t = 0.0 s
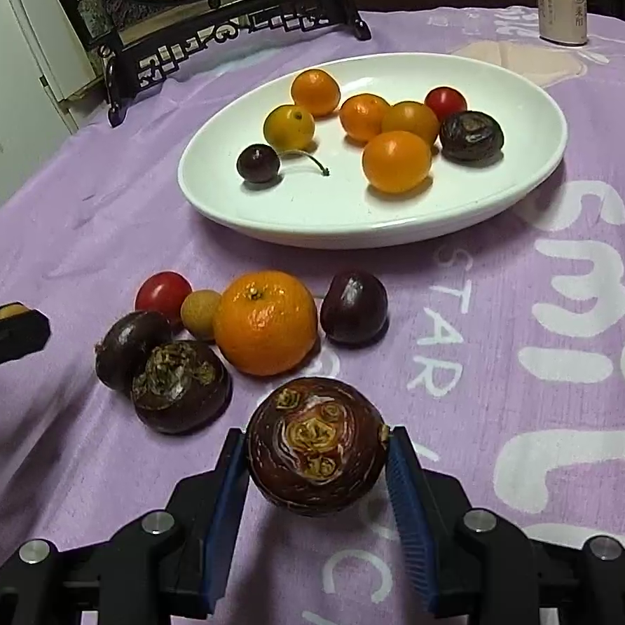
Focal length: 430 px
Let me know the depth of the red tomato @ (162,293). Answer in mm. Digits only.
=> 206
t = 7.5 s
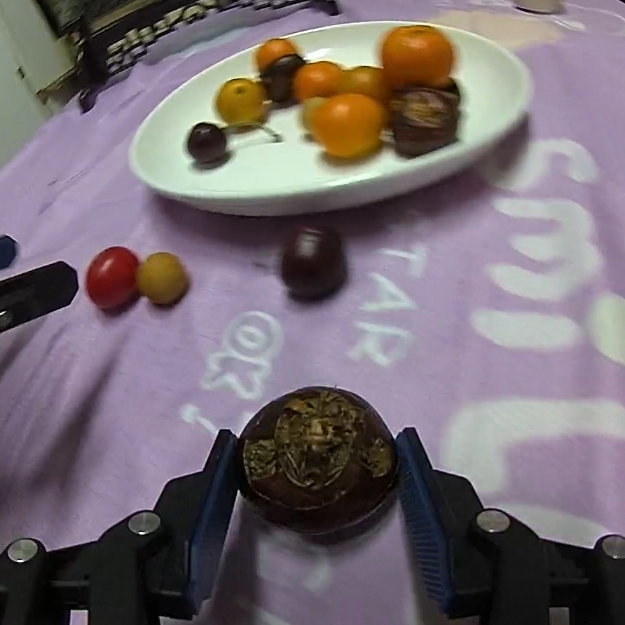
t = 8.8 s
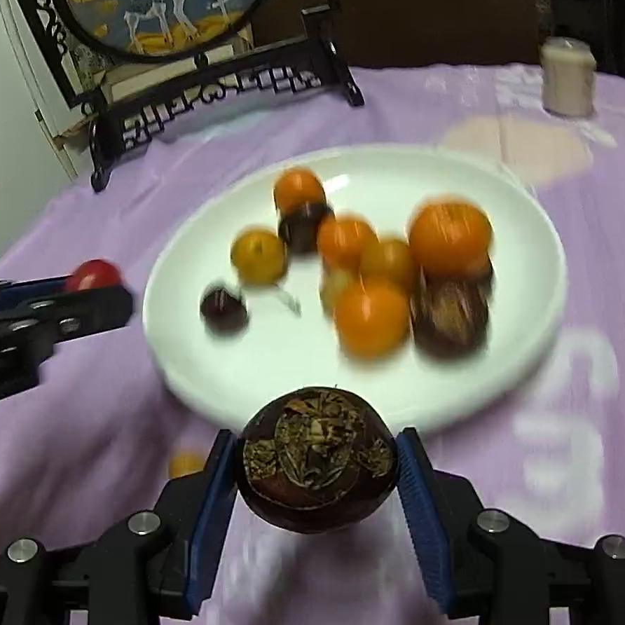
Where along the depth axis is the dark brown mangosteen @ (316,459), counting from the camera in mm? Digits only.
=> 102
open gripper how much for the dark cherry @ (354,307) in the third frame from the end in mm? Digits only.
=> 28
